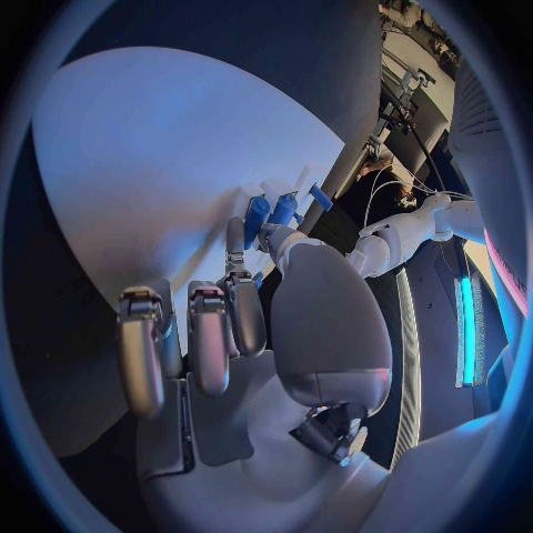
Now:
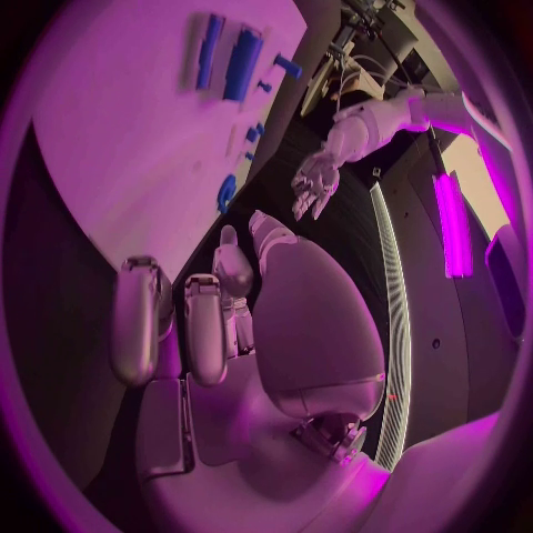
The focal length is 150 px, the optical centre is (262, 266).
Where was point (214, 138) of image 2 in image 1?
[248, 261]
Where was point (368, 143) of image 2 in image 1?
[389, 263]
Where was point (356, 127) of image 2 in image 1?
[379, 248]
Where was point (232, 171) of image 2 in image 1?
[261, 271]
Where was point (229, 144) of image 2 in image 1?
[260, 259]
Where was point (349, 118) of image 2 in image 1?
[373, 236]
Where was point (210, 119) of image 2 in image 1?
[245, 253]
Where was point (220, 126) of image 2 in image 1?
[254, 252]
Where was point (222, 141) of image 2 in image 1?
[254, 260]
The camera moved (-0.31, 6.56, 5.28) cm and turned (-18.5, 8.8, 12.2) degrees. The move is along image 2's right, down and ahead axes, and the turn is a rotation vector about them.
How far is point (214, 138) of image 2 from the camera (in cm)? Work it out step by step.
In image 1: (248, 261)
Lens distortion: too large to triangulate
Depth: about 16.8 cm
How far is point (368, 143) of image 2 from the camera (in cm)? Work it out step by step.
In image 1: (389, 263)
Lens distortion: too large to triangulate
Depth: about 25.7 cm
